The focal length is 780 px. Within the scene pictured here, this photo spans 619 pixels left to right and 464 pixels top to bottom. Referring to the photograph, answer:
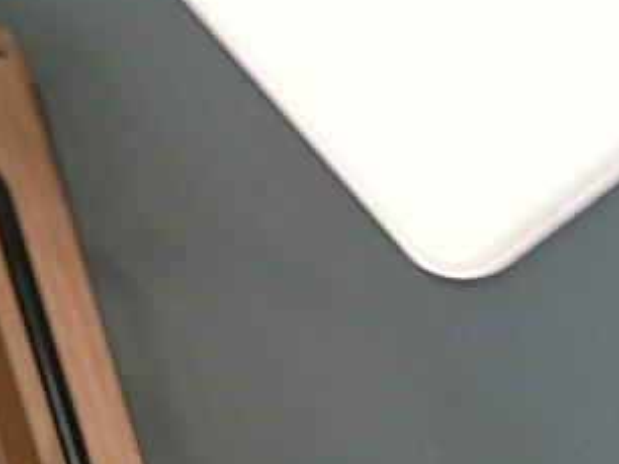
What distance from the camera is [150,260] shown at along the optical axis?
0.463 m

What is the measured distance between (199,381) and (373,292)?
0.392ft

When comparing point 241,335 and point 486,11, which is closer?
point 486,11

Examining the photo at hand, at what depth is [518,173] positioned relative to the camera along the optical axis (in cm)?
42.7

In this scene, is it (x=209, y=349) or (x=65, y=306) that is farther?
(x=209, y=349)

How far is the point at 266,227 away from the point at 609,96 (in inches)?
7.29

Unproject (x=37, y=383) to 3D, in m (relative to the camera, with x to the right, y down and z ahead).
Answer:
(-0.136, 0.075, 0.372)

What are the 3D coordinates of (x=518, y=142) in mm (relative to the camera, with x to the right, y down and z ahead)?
(105, -44, 425)

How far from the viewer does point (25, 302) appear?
336 mm

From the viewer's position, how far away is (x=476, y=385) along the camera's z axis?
1.461 feet

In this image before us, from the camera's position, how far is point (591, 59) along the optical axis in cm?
41.7

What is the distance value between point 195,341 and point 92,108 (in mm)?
151

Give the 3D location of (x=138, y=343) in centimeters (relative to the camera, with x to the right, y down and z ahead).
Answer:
(-10.6, 6.9, 47.2)

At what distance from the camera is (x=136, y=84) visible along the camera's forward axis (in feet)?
1.476

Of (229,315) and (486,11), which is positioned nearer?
(486,11)

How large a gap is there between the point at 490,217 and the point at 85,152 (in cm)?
23.3

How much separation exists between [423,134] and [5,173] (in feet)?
0.726

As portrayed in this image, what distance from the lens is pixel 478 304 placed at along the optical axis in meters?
0.440

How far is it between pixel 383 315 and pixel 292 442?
97 millimetres

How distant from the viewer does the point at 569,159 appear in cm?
42.3

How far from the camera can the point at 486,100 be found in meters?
0.425
